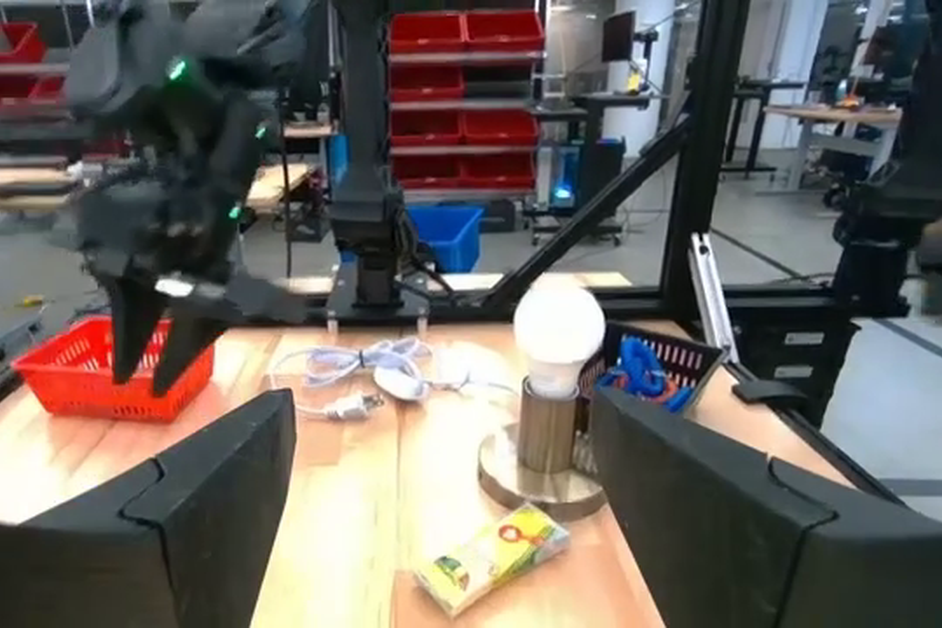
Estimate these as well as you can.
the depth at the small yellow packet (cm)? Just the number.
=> 34.5
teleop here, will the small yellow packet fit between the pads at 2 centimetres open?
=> no
